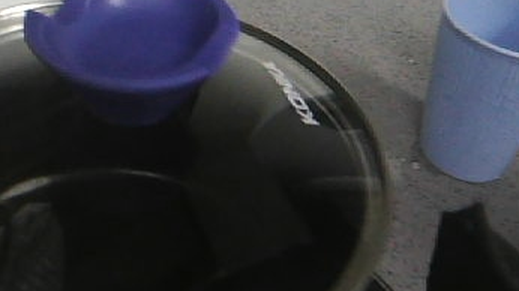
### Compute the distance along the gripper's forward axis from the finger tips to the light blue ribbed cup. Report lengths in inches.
11.6 inches

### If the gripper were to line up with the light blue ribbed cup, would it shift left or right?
right

